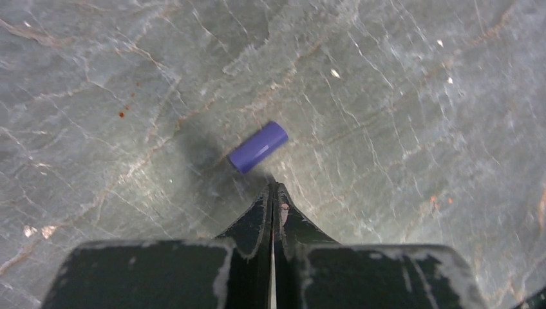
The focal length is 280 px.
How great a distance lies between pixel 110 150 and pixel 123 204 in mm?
27

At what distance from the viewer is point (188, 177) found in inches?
5.57

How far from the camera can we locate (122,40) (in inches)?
4.92

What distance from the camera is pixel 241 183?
0.149 m

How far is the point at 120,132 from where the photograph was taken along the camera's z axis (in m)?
0.130

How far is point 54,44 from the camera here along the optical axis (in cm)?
11.9

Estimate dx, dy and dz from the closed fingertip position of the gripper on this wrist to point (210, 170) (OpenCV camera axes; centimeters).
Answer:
(-3.2, -1.1, -0.5)

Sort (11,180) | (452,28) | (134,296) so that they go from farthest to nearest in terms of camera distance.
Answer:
(452,28), (11,180), (134,296)

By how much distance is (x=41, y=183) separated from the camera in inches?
4.92

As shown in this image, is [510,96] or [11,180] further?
[510,96]

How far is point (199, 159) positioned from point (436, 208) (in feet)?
0.516

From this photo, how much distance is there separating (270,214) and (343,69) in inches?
3.78

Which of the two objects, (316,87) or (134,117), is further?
(316,87)

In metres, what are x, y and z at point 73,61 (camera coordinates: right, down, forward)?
(-0.090, -0.041, 0.121)

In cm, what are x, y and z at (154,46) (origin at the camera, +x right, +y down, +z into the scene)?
(-5.7, -5.1, 12.9)

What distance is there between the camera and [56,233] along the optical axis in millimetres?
129

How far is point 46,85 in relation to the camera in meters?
0.120

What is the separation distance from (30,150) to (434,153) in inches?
8.61

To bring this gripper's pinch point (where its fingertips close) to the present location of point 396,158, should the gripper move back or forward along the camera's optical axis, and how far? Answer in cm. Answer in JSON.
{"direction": "forward", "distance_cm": 2.3}

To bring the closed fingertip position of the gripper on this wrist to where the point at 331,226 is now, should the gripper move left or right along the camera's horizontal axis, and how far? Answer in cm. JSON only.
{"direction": "right", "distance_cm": 3.5}

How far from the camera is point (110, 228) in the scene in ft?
0.444

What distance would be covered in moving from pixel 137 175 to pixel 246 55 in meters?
0.080

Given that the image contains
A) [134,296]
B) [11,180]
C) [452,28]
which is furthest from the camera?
[452,28]

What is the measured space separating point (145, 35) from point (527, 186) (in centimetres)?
27.1

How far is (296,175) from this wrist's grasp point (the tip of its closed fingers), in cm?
1.6

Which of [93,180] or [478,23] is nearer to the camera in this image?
[93,180]

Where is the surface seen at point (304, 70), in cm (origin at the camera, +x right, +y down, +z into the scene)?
(1.5, -4.5, 14.9)
